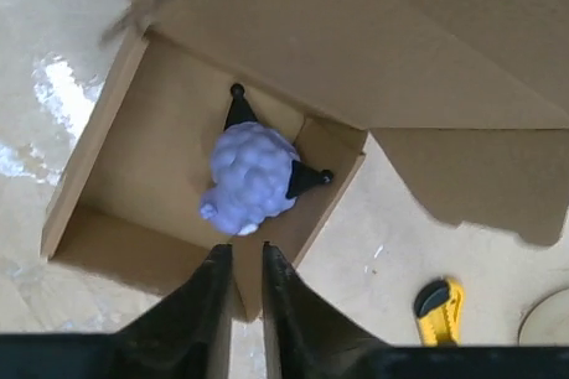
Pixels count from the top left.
Is the yellow utility knife near <440, 300> to the left or right of the gripper in the image?
A) right
B) left
Answer: A) right
Tell me if the fingertips are on the left or right side of the box near <456, 26> as seen in the image.
A) right
B) left
Answer: B) left
With respect to the box near <456, 26>, where is the yellow utility knife near <440, 300> in depth from the camera: farther or closer?
A) closer
B) farther
Answer: B) farther
To head to the yellow utility knife near <440, 300>, should the box near <456, 26> move down or up in the image?
A) up
B) down
Answer: B) down
